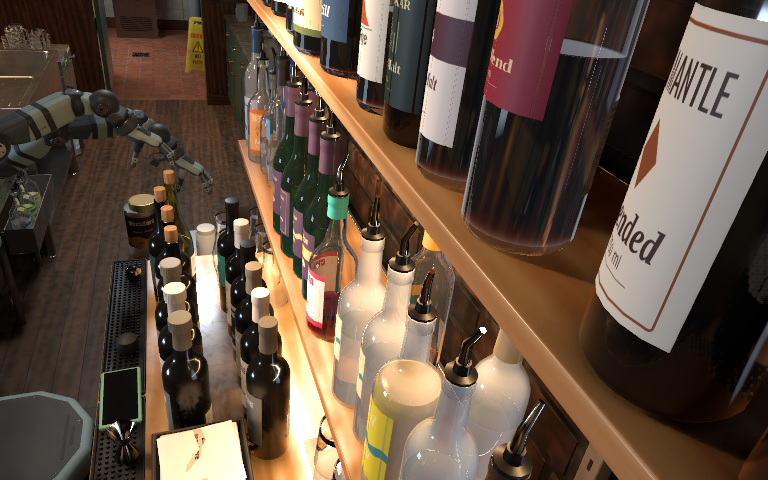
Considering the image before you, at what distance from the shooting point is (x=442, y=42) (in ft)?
1.237

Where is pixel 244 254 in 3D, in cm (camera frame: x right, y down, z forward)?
(-27.2, 2.8, 108.7)

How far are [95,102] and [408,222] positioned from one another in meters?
0.927

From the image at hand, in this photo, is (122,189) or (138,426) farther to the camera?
(122,189)

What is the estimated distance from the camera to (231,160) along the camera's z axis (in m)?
4.662

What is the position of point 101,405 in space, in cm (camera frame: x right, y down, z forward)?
(-53.9, 31.6, 106.6)

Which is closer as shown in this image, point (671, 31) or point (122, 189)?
point (671, 31)

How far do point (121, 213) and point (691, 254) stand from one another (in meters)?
4.016

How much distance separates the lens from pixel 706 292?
0.206 meters

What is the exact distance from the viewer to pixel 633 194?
22.8 centimetres

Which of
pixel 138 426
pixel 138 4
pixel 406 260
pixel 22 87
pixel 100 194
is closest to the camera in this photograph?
pixel 406 260

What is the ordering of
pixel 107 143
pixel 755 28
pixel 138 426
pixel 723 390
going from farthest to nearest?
pixel 107 143 → pixel 138 426 → pixel 723 390 → pixel 755 28

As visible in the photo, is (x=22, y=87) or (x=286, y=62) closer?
(x=286, y=62)

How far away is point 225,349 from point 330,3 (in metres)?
0.869

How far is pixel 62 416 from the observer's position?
2.022 metres

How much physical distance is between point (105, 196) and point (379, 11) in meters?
3.945

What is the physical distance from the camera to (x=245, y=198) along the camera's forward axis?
4.114 meters

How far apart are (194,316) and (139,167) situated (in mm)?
3722

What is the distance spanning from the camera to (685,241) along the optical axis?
20.4 cm

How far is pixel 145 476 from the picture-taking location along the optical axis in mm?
969

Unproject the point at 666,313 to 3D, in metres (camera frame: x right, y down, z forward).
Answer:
(0.110, 0.029, 0.218)

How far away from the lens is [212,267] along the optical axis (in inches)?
59.87

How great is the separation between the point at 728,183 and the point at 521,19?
0.472 ft
